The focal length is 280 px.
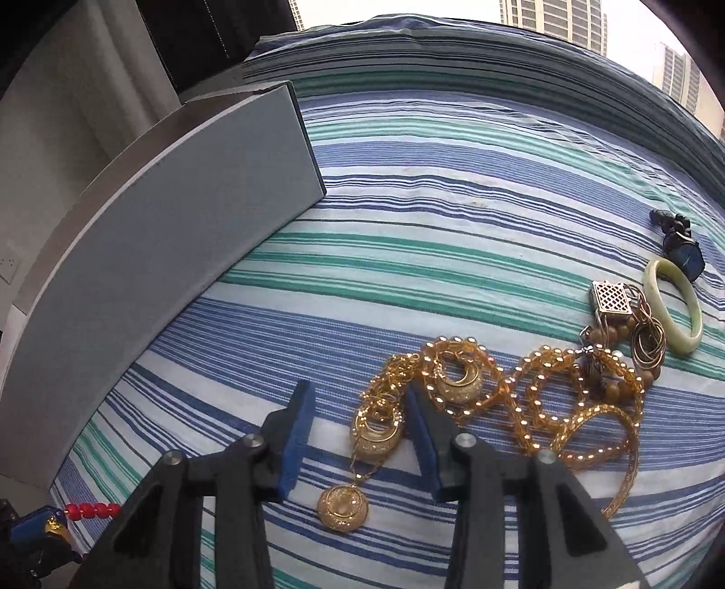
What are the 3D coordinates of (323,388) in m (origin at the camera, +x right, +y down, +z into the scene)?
(-0.017, 0.037, 0.129)

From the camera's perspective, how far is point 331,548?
0.294 feet

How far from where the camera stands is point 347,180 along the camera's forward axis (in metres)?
0.209

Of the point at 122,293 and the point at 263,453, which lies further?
the point at 122,293

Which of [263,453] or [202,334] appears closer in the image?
[263,453]

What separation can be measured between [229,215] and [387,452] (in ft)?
0.535

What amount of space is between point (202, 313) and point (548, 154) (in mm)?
338

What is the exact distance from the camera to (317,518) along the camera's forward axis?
9.8cm

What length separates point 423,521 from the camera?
91 mm

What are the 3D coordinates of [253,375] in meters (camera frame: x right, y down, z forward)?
(-0.056, 0.034, 0.138)

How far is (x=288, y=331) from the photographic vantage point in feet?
0.485

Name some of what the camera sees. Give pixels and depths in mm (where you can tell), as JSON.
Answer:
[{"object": "pale green bangle", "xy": [678, 308]}, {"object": "box wall", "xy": [159, 254], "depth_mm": 136}, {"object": "gold pendant necklace", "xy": [376, 437]}, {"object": "bedspread", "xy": [431, 218], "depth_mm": 172}]

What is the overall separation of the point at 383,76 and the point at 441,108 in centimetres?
15.3

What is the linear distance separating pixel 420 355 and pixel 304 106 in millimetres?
429

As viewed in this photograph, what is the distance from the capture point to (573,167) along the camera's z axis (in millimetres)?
185

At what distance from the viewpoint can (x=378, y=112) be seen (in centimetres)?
28.3

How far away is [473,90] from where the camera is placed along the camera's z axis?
30.1 centimetres

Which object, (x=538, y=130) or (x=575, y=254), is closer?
(x=575, y=254)
